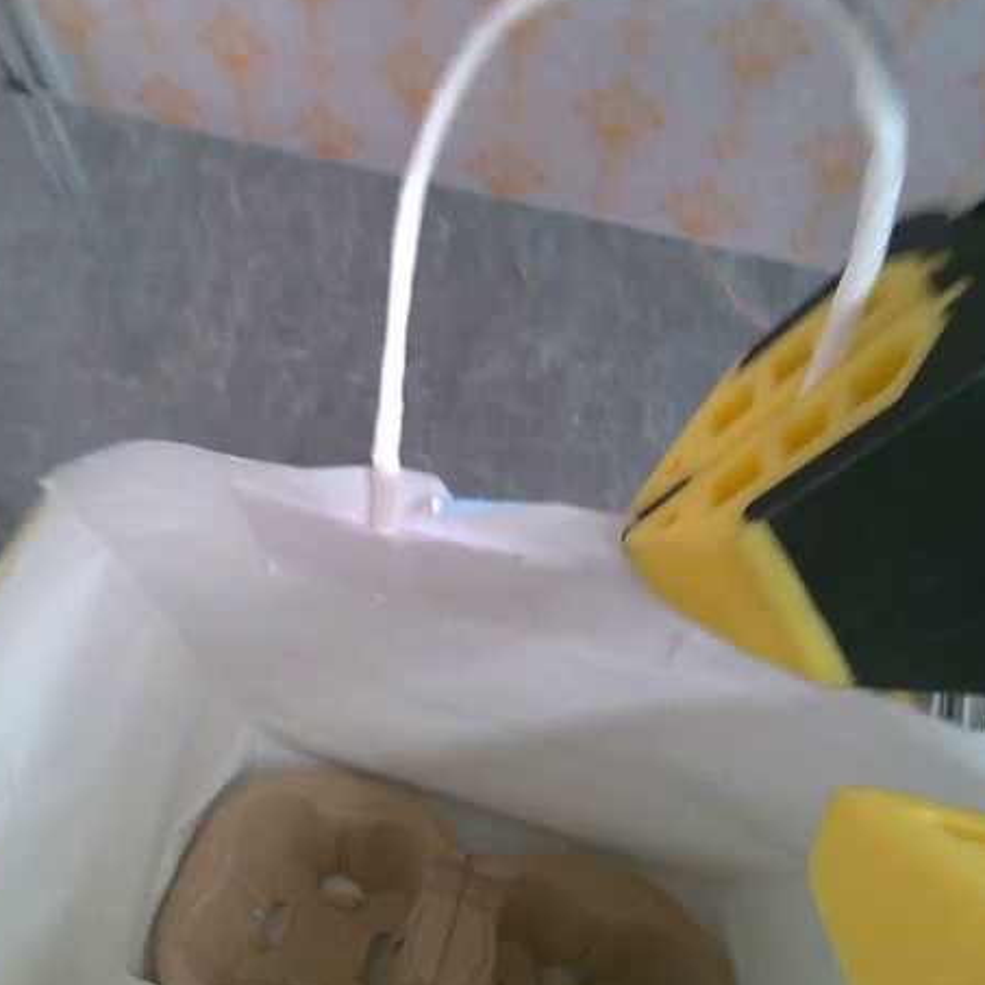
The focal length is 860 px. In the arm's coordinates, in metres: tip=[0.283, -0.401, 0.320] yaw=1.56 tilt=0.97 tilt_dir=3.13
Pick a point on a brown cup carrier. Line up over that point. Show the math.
Brown cup carrier: pixel (327, 907)
Where the gripper would land: (408, 953)
Gap right in the image ≈ -0.030 m
Gap up in the image ≈ 0.013 m
Image right, in the arm's axes = (cos(yaw), sin(yaw)) = (cos(1.56), sin(1.56)) = (0.011, 1.000)
Image up, in the arm's axes = (-sin(yaw), cos(yaw)) = (-1.000, 0.011)
Move = gap right × image right + gap up × image up = -0.030 × (0.011, 1.000) + 0.013 × (-1.000, 0.011) = (-0.013, -0.030) m
New position = tip + move = (0.283, -0.401) + (-0.013, -0.030) = (0.270, -0.431) m
Length of the move = √((-0.013)² + (-0.030)²) = 0.033 m
Lined up before the move (within 0.02 m)? 0.033 ≥ 0.02, so no
